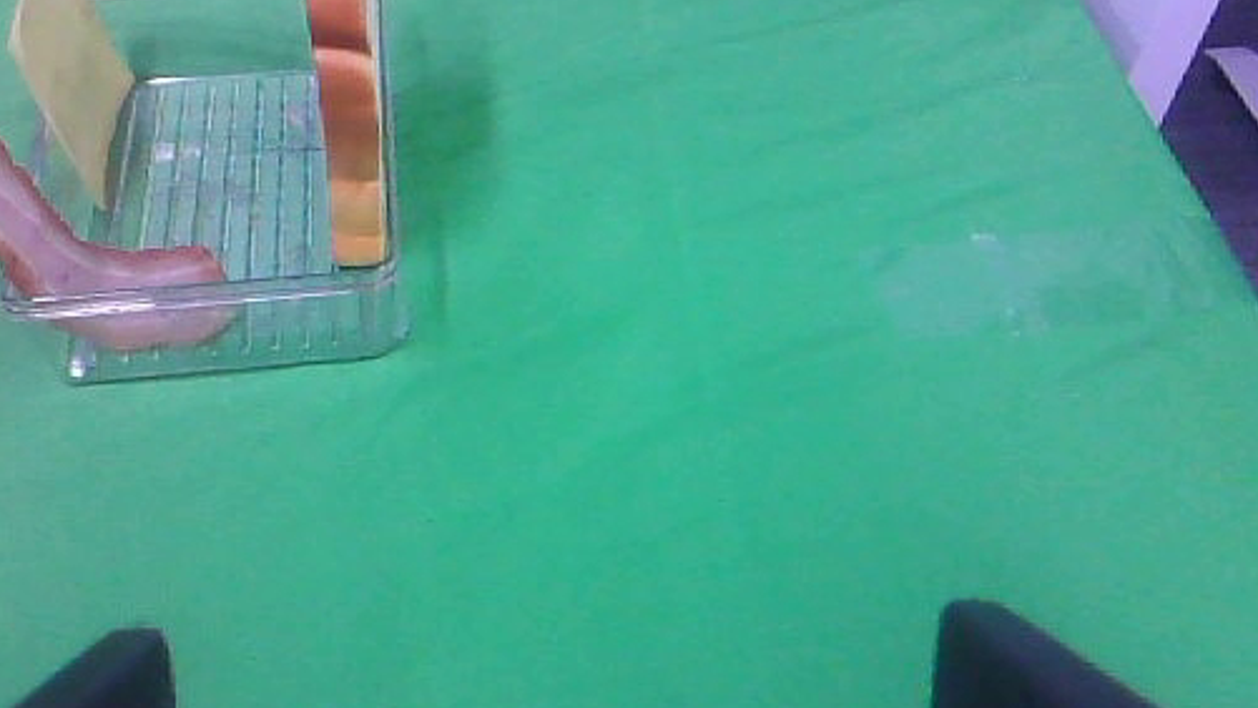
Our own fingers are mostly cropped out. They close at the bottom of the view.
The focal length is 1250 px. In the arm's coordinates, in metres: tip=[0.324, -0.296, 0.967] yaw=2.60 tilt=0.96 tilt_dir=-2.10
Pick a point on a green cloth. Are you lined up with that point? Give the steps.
Green cloth: pixel (739, 320)
Where the gripper would land if lowered vertically: below the image
Error right in the image ≈ 0.078 m
Error up in the image ≈ 0.237 m
Image right, in the arm's axes = (cos(yaw), sin(yaw)) = (cos(2.60), sin(2.60)) = (-0.857, 0.516)
Image up, in the arm's axes = (-sin(yaw), cos(yaw)) = (-0.516, -0.857)
Move = error right * image right + error up * image up = 0.078 * (-0.857, 0.516) + 0.237 * (-0.516, -0.857) = (-0.189, -0.163) m
New position = tip + move = (0.324, -0.296) + (-0.189, -0.163) = (0.135, -0.459) m
Distance to move = sqrt((-0.189)^2 + (-0.163)^2) = 0.250 m
Lined up (within 0.02 m)? 0.250 >= 0.02, so no
